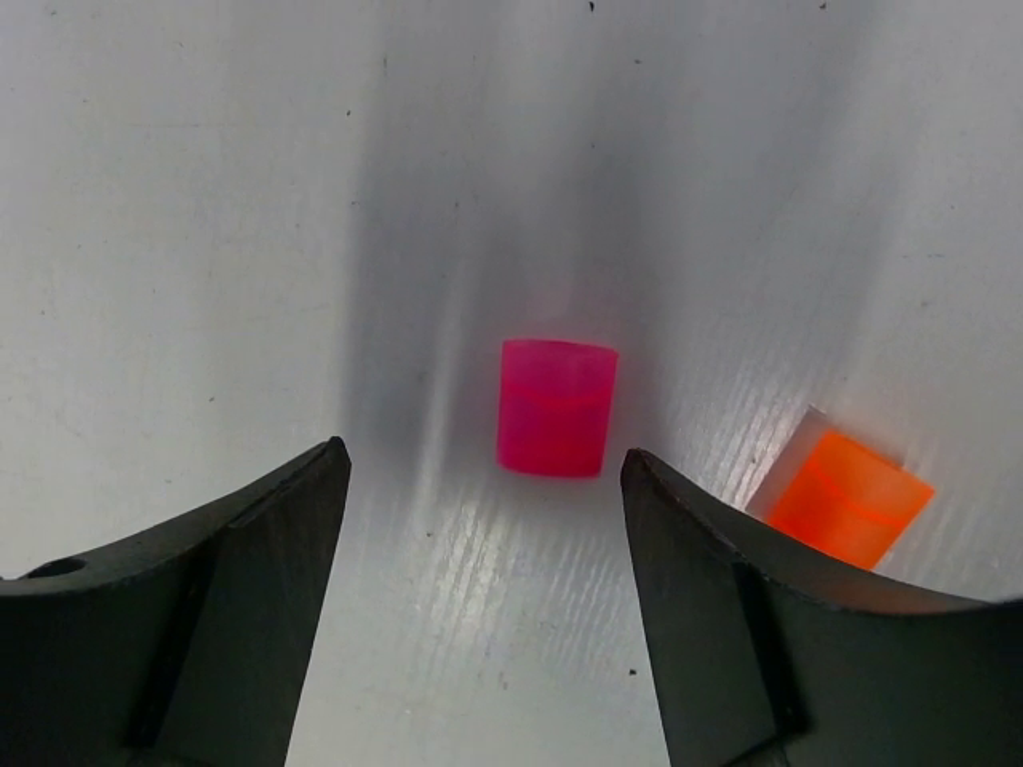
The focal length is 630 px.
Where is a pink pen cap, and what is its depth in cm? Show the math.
Location: (555, 382)
Endpoints: (548, 475), (561, 340)
Apparent size = sqrt((561 - 548)^2 + (475 - 340)^2) = 136 px
Physical size: about 3.2 cm
Depth = focal length * physical size / apparent size = 630 * 3.2 / 136 = 14.8 cm
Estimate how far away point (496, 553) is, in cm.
16.8
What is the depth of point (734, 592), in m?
0.078
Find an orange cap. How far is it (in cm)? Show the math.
Location: (851, 502)
Endpoints: (799, 472), (898, 537)
Apparent size = sqrt((898 - 799)^2 + (537 - 472)^2) = 118 px
Physical size: about 2.6 cm
Depth = focal length * physical size / apparent size = 630 * 2.6 / 118 = 13.9 cm
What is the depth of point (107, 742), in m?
0.066
